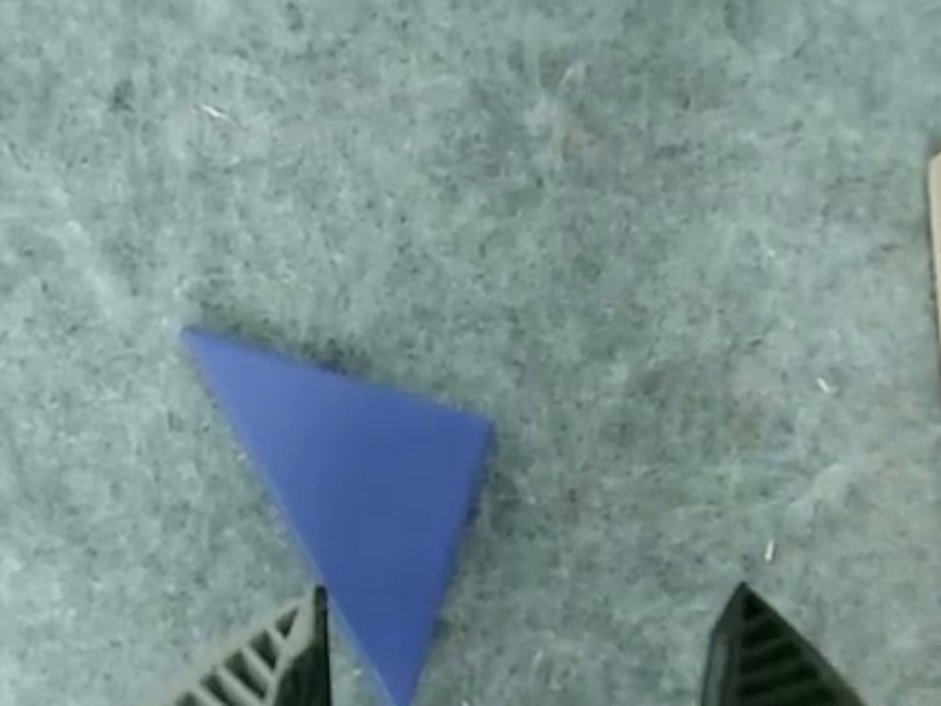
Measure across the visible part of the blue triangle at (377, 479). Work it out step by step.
Physical span: about 3.3 cm
Endpoints: (292, 528), (485, 419)
Apparent span = sqrt((485 - 292)^2 + (528 - 419)^2) = 222 px
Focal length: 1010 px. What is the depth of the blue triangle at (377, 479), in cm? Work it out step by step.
Distance = focal length * physical span / apparent span = 1010 * 3.3 / 222 = 15.0 cm
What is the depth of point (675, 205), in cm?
16.5
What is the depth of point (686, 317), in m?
0.17
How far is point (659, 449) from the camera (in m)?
0.17
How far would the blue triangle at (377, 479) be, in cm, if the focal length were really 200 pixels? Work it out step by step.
Distance = focal length * physical span / apparent span = 200 * 3.3 / 222 = 3.0 cm
